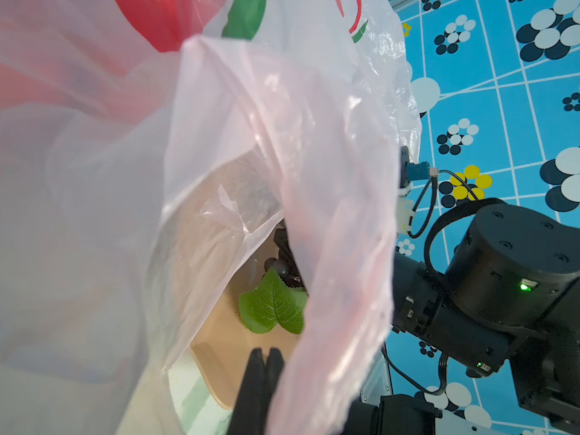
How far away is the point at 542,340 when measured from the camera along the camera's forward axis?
211mm

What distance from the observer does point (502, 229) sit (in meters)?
0.189

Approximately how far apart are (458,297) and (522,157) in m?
0.544

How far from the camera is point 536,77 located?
23.49 inches

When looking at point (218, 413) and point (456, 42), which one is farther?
point (456, 42)

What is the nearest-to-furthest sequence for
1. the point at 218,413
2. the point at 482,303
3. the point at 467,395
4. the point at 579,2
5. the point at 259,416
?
1. the point at 259,416
2. the point at 482,303
3. the point at 218,413
4. the point at 579,2
5. the point at 467,395

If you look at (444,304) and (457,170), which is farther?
(457,170)

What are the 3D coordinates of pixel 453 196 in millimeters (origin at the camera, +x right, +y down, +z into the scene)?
(359, -47, 676)

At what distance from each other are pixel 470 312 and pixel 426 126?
1.891ft

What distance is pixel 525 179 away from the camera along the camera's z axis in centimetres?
61.4

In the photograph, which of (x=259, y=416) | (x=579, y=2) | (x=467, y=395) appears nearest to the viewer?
(x=259, y=416)

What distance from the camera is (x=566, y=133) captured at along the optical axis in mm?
580

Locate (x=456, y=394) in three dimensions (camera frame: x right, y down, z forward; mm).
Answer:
(367, 367, 706)

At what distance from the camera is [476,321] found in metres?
0.223

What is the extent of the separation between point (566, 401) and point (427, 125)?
1.978ft

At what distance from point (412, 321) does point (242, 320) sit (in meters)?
0.161

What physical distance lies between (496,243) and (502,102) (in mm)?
590

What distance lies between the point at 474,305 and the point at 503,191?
531mm

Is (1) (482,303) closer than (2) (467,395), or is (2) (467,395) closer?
(1) (482,303)

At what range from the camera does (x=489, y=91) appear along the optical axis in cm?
63.3

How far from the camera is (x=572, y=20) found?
566mm

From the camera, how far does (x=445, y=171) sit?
680 mm

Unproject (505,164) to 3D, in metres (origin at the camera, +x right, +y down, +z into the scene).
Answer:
(0.436, -0.104, 0.628)
